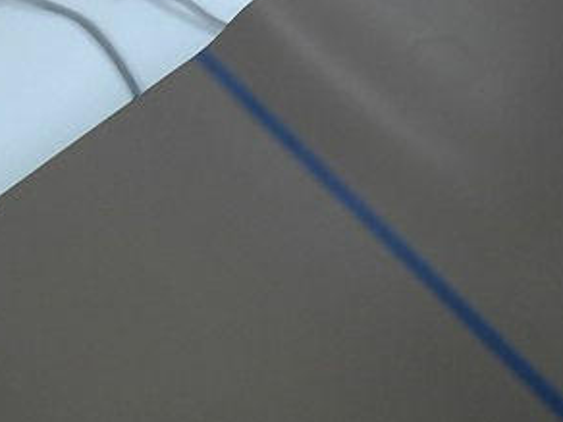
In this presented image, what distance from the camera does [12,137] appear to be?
0.706 metres

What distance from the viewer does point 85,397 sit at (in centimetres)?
50.0

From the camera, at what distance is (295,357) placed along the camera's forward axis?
19.70 inches

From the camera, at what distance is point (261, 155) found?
56.3 cm

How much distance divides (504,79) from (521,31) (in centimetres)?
4.1

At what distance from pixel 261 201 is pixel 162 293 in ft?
0.269

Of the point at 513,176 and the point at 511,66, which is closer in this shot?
the point at 513,176

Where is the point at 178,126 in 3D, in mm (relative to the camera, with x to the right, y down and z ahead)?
(-66, -54, 577)

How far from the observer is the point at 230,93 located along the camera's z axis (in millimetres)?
586

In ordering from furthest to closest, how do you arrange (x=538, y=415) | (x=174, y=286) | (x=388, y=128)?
1. (x=388, y=128)
2. (x=174, y=286)
3. (x=538, y=415)

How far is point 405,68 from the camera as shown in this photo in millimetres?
584

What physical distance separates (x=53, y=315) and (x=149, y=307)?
0.056 metres

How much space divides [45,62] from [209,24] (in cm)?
13.7

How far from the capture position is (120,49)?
0.738 metres

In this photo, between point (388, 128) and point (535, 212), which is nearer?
point (535, 212)

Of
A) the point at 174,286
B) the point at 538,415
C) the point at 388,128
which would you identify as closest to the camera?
the point at 538,415

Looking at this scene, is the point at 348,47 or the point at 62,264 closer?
the point at 62,264

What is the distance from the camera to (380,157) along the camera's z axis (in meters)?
0.555

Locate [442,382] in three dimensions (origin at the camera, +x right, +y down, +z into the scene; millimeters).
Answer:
(88, 94, 487)

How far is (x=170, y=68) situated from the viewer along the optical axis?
28.53 inches

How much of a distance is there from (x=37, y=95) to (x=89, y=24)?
0.078 metres

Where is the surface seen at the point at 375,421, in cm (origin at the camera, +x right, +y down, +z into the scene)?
(5.0, 11.3, 48.0)

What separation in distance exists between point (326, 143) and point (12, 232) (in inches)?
7.89
